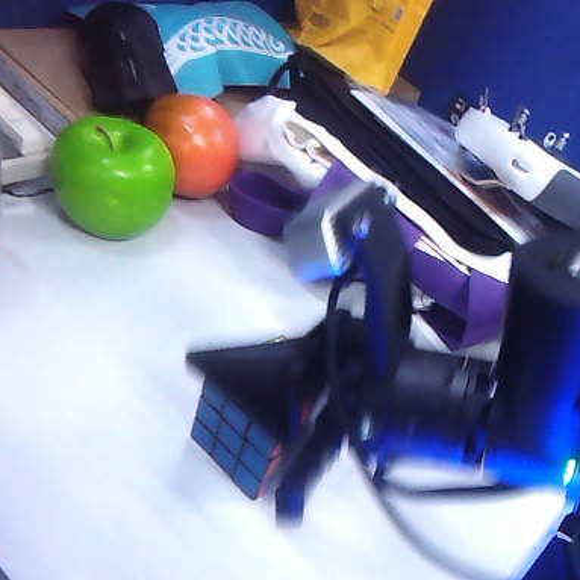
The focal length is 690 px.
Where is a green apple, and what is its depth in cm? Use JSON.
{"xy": [111, 167], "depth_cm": 45.1}
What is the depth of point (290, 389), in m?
0.317
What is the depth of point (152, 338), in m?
0.444
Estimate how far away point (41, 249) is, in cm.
46.3
